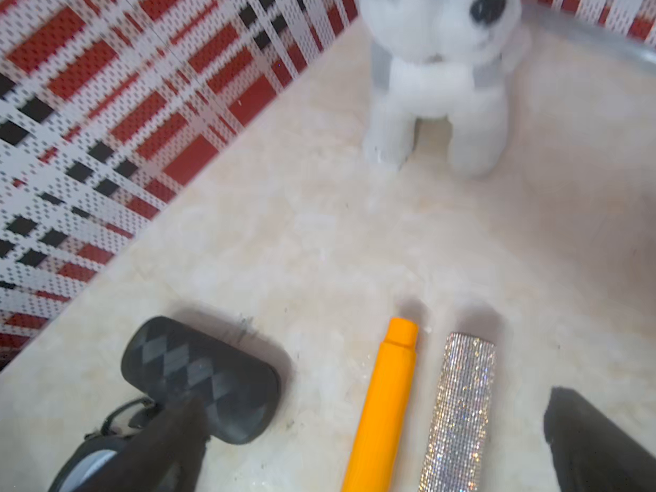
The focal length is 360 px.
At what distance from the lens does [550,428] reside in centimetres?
9.2

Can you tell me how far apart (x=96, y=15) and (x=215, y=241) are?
23.0 cm

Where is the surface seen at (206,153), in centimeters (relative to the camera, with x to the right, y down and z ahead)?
(-16.6, -12.4, 52.1)

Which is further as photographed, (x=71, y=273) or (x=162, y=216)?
(x=71, y=273)

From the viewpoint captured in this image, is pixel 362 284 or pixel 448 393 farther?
pixel 362 284

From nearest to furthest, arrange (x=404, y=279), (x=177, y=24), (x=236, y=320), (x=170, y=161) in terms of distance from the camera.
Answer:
(x=404, y=279), (x=236, y=320), (x=177, y=24), (x=170, y=161)

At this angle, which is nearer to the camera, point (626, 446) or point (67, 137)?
point (626, 446)

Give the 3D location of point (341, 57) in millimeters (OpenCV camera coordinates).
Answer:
(20, -229, 451)

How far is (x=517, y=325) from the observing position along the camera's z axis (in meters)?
0.27

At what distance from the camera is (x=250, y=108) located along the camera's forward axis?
0.52 m

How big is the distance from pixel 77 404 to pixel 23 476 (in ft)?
0.23

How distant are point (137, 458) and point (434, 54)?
0.24 meters

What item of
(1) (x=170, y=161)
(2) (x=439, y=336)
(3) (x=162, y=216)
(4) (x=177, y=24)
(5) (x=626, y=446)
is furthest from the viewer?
(1) (x=170, y=161)

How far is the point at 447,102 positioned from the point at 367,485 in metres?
0.27

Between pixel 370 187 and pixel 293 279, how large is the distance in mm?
117

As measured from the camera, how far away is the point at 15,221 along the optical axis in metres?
0.42

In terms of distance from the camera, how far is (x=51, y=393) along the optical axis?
0.42 metres

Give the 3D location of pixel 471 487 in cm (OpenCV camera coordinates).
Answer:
(9.4, 14.6, 23.1)

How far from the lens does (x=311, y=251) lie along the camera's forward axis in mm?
364

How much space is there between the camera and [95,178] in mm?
448

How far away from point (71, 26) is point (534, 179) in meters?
0.45

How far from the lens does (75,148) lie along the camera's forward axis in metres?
0.42

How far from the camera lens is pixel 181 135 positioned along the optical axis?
483 mm
